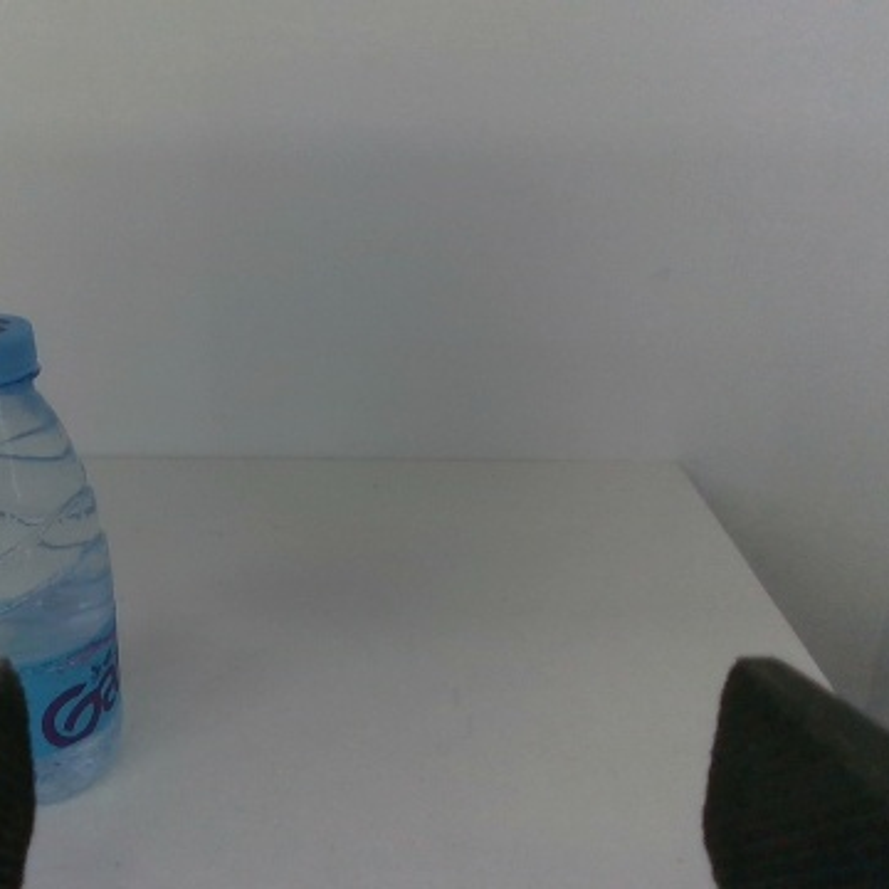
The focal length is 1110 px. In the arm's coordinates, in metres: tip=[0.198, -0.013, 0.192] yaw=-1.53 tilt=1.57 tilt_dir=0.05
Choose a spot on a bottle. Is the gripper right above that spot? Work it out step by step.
Bottle: at (8, 554)
Going straight down, the gripper lands: below the image
Gap right in the image ≈ -0.101 m
Gap up in the image ≈ 0.209 m
Image right, in the arm's axes = (cos(yaw), sin(yaw)) = (cos(-1.53), sin(-1.53)) = (0.041, -0.999)
Image up, in the arm's axes = (-sin(yaw), cos(yaw)) = (0.999, 0.041)
Move = gap right * image right + gap up * image up = -0.101 * (0.041, -0.999) + 0.209 * (0.999, 0.041) = (0.205, 0.109) m
New position = tip + move = (0.198, -0.013) + (0.205, 0.109) = (0.403, 0.096) m
Distance to move = sqrt(0.205^2 + 0.109^2) = 0.232 m
Lined up (within 0.02 m)? 0.232 >= 0.02, so no
